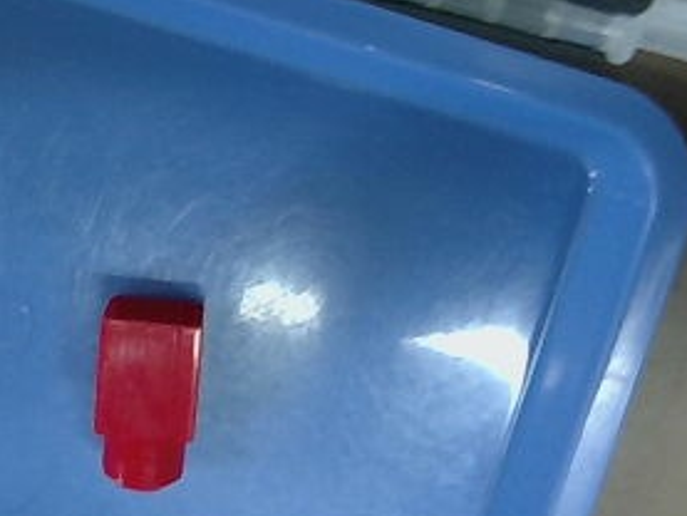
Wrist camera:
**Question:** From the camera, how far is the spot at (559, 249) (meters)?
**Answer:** 0.389

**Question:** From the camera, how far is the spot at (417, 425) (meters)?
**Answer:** 0.395

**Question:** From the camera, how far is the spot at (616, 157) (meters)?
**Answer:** 0.368

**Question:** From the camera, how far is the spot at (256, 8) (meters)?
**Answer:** 0.333

